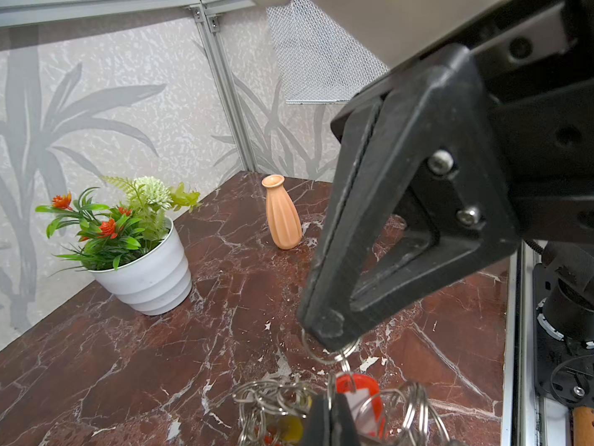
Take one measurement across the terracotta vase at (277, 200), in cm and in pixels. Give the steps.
Physical size ~ 13.0 cm
Edge pixels: (270, 175), (291, 248)
Size in pixels = sqrt((291 - 270)**2 + (248 - 175)**2) = 76 px
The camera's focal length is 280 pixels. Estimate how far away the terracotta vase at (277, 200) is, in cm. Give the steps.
Depth = focal length * physical size / size in pixels = 280 * 13.0 / 76 = 47.9 cm
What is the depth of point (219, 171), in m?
0.804
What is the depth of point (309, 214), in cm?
62.8
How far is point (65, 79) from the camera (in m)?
0.487
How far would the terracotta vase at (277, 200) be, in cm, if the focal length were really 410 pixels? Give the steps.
Depth = focal length * physical size / size in pixels = 410 * 13.0 / 76 = 70.1 cm
